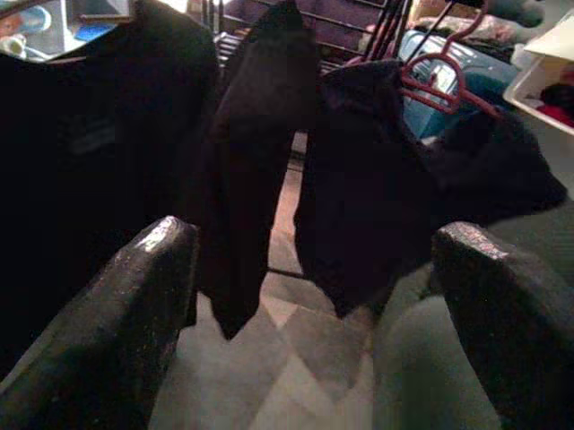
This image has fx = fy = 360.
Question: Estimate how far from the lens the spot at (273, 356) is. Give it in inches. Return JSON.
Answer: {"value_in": 33.6}

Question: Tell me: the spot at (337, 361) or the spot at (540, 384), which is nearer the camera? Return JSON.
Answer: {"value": "spot at (540, 384)"}

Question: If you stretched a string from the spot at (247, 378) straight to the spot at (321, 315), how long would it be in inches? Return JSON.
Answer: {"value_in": 9.8}

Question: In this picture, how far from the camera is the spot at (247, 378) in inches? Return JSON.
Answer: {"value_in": 32.0}

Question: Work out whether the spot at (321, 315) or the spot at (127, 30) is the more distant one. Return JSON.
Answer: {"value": "spot at (321, 315)"}

